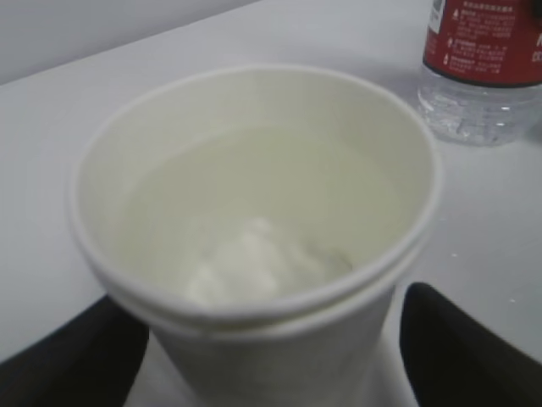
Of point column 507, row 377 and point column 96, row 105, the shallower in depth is point column 507, row 377.
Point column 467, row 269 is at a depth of 14 centimeters.
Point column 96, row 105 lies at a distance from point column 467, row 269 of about 21 centimeters.
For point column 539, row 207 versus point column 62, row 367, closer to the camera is point column 62, row 367.
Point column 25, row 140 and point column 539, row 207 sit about 24 centimeters from each other.
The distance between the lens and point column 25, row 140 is 22 centimeters.
